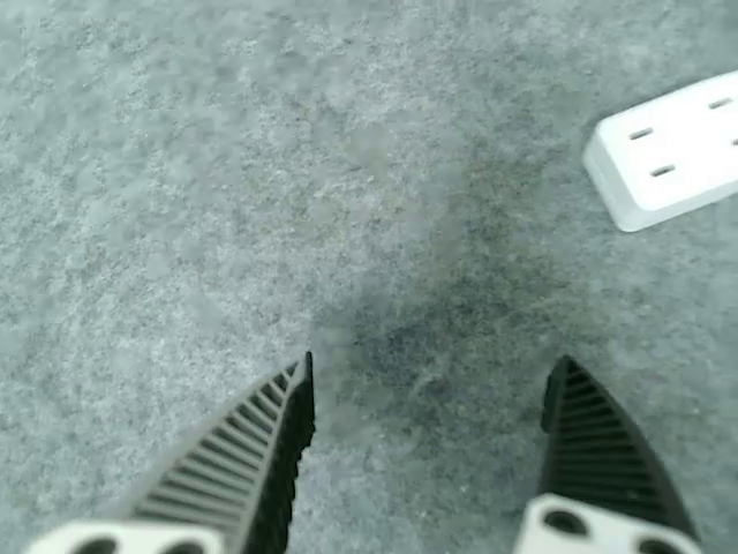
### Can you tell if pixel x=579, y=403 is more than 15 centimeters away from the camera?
No

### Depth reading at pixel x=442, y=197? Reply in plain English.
Seen from the camera, pixel x=442, y=197 lies at a depth of 13.9 centimeters.

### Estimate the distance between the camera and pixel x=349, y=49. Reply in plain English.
As far as I can tell, pixel x=349, y=49 is 14.6 centimeters from the camera.

